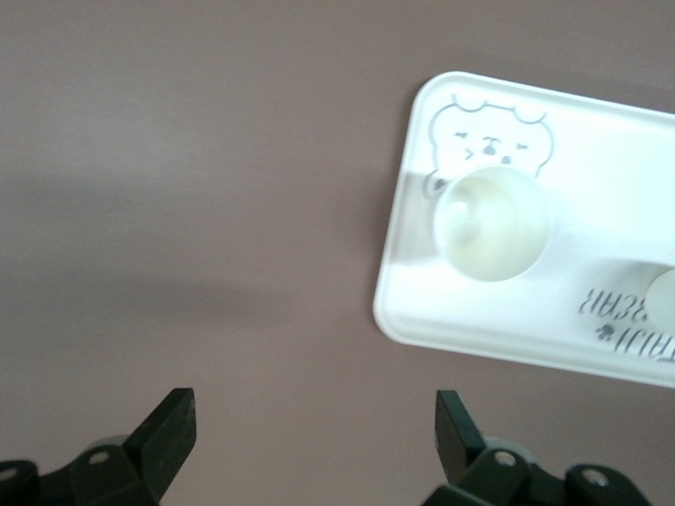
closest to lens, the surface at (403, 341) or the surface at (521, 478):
The surface at (521, 478)
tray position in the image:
(612, 201)
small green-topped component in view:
No
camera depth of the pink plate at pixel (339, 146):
Not in the image
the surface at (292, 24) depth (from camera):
0.316 metres
